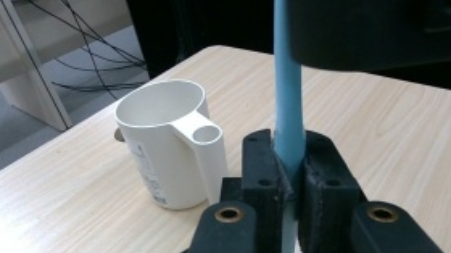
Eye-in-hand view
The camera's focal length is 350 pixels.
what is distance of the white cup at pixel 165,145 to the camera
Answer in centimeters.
Approximately 26.6 centimeters.
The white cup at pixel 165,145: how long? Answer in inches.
It's about 4.5 inches long.
